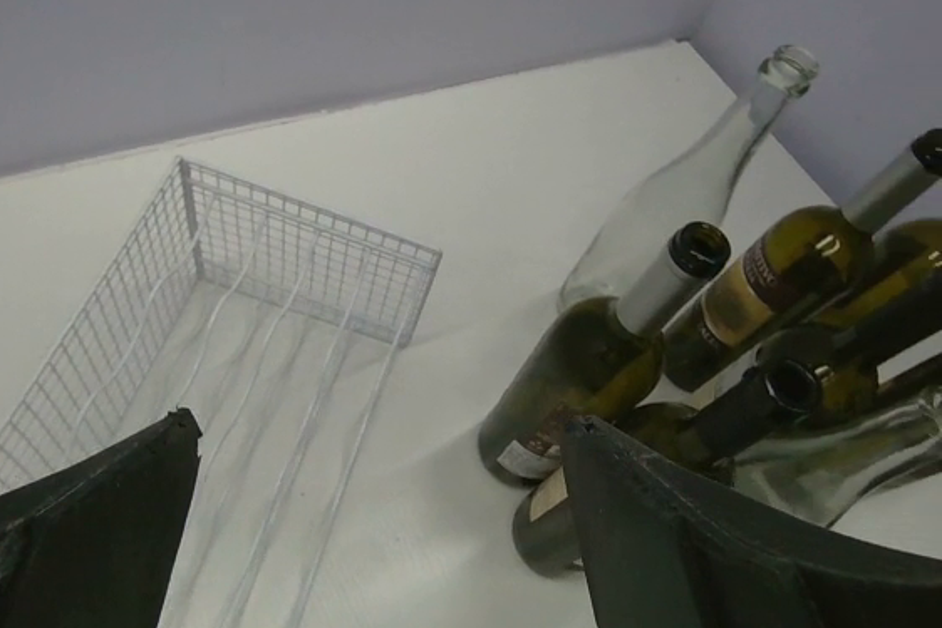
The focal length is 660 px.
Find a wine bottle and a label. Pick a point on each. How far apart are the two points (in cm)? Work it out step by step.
Wine bottle: pixel (813, 253), depth: about 47.0 cm
Label: pixel (750, 292), depth: about 50.9 cm
Difference in the image plane: about 3.6 cm
Depth difference = 50.9 - 47.0 = 3.9 cm
Total distance = sqrt(difference in the image plane^2 + depth difference^2) = sqrt(3.6^2 + 3.9^2) = 5.3 cm
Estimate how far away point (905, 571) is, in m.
0.063
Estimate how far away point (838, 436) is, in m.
0.349
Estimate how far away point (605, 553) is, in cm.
12.1
